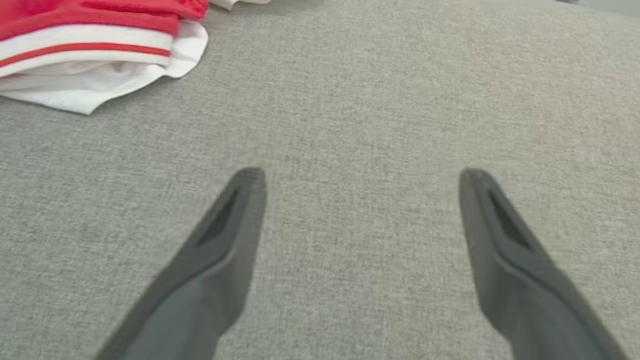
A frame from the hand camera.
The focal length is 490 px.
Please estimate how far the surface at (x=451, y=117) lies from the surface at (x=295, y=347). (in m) They're about 0.144 m apart.
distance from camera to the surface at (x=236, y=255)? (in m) Approximately 0.089 m.
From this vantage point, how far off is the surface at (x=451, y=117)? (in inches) 9.8 in, roughly.
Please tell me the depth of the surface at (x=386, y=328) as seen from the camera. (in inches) Somewhere near 6.8 in.
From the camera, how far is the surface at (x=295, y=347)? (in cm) The camera is 16.7 cm from the surface at (x=295, y=347).
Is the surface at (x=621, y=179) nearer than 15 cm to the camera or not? no
